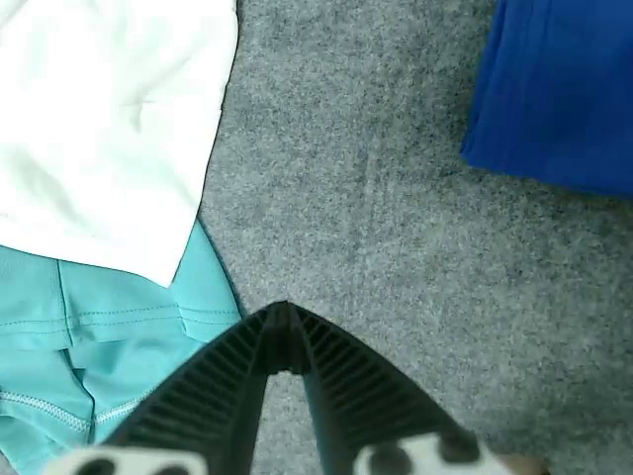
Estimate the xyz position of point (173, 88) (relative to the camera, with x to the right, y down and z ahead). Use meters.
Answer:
(-0.073, -0.078, 0.232)

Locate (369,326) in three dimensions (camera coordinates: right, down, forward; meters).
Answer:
(0.031, 0.049, 0.251)

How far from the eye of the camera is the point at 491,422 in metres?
0.251

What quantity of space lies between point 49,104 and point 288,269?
0.482 feet

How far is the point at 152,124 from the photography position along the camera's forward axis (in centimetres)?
23.5

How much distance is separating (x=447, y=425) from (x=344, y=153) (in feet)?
0.570

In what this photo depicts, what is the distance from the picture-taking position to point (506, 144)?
222 millimetres

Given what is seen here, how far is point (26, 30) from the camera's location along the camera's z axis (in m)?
0.218

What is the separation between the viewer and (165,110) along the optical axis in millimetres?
234

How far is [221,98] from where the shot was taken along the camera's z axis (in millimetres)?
237

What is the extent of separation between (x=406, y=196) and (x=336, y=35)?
3.52 inches

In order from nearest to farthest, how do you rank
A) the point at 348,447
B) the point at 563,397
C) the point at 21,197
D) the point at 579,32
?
the point at 348,447 → the point at 579,32 → the point at 21,197 → the point at 563,397

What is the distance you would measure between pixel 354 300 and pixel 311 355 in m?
0.146

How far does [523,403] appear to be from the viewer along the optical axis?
24.8 centimetres

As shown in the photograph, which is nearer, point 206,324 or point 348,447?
point 348,447

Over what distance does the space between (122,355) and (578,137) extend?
273 mm

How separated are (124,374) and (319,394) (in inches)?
8.56

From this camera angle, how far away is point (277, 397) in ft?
0.869

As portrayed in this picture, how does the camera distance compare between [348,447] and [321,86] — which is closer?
[348,447]

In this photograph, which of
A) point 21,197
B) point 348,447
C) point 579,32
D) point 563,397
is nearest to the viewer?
point 348,447

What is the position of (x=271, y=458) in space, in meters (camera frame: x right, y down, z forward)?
(-0.026, 0.133, 0.272)

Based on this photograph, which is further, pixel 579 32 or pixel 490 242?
pixel 490 242

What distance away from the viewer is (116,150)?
0.233 metres
